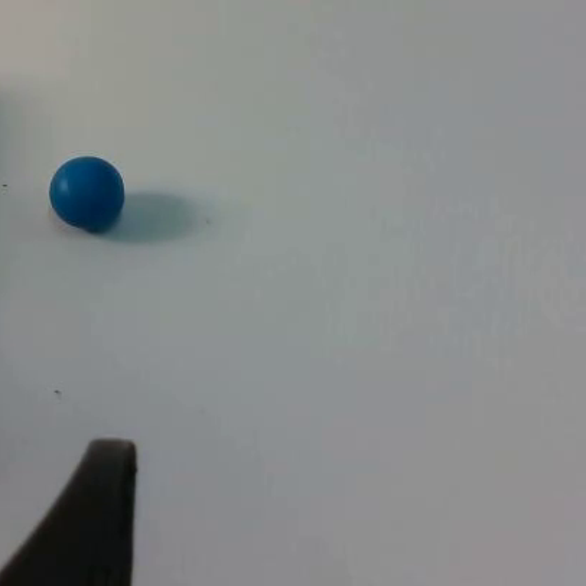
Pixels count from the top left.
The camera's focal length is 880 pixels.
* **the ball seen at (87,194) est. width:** 43 mm
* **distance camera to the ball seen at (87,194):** 493 mm
